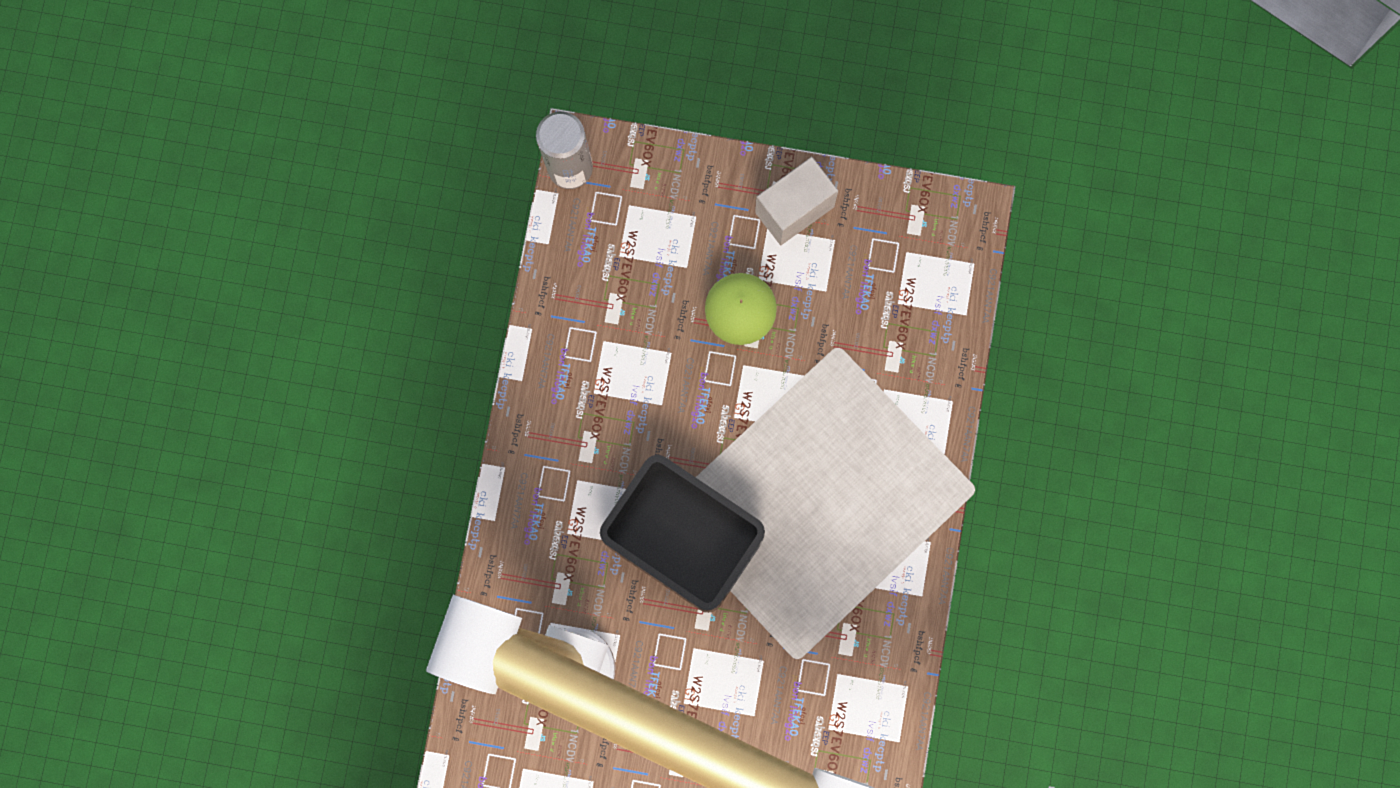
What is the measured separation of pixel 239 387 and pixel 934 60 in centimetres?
121.5

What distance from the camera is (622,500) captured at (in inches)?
75.49

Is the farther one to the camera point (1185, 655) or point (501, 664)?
point (1185, 655)

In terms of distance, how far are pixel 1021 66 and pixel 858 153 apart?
11.75 inches

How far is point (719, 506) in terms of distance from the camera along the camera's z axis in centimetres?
196.9

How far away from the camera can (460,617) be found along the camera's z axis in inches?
62.33

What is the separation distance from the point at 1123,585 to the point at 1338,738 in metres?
0.389

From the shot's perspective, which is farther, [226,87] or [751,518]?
[226,87]

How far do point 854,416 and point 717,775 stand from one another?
21.69 inches

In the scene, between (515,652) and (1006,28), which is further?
(1006,28)

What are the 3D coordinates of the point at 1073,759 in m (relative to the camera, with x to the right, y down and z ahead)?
(0.562, 0.549, 2.659)

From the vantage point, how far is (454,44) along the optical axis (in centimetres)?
284.3

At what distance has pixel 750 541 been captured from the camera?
1.988 m

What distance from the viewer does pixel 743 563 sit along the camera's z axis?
190.6 cm

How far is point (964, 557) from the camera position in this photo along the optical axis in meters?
2.707

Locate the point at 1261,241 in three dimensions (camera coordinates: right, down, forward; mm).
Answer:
(882, -239, 2777)

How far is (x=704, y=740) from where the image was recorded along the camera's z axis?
62.76 inches
